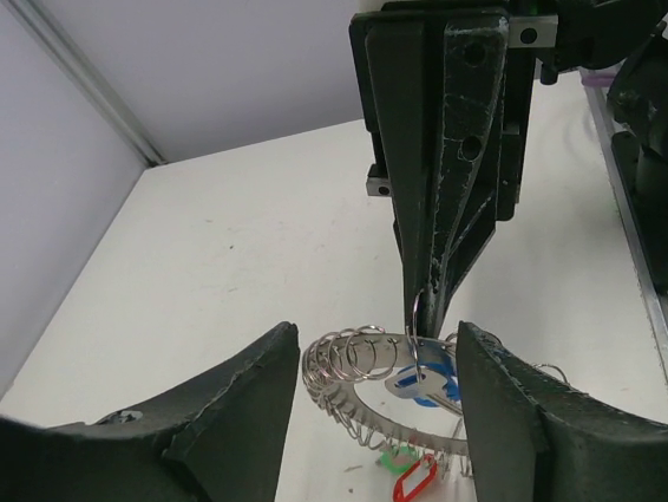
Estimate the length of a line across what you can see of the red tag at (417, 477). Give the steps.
Actual span ≈ 4.1 cm
Edge pixels: (394, 500), (435, 461)
Apparent span = √((435 − 394)² + (500 − 461)²) = 57 px
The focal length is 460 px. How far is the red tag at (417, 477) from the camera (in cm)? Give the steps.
Distance = focal length × actual span / apparent span = 460 × 4.1 / 57 = 33.1 cm
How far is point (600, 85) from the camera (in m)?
0.546
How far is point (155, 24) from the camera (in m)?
0.651
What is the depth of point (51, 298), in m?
0.628
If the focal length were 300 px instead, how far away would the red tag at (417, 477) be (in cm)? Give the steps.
Distance = focal length × actual span / apparent span = 300 × 4.1 / 57 = 21.6 cm
